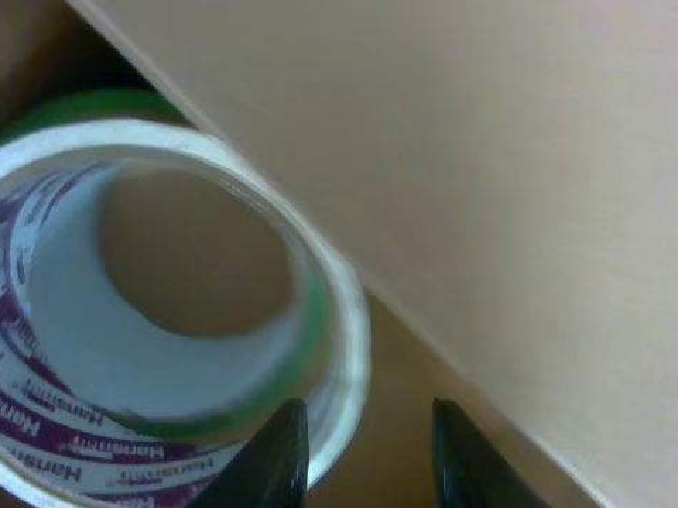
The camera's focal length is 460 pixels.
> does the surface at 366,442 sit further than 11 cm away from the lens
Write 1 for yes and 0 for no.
1
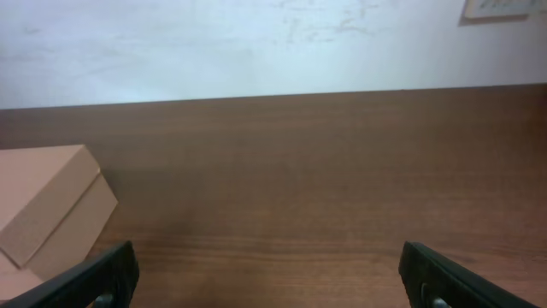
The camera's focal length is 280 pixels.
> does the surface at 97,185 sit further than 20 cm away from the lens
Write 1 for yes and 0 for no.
1
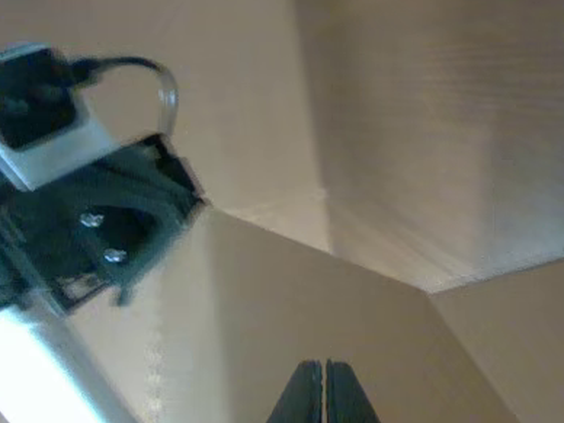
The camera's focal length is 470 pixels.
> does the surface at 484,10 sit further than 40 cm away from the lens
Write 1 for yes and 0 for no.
0
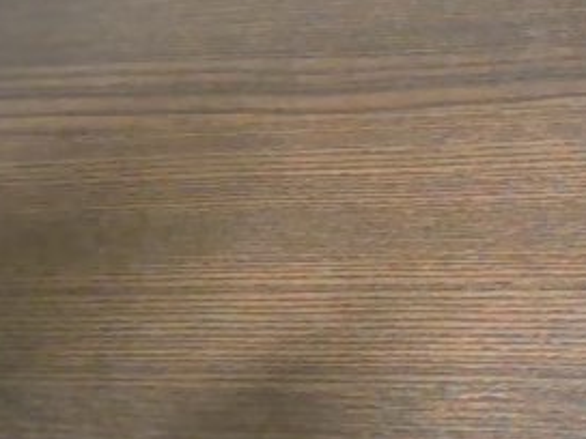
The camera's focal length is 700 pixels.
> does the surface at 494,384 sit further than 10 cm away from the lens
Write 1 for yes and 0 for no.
1
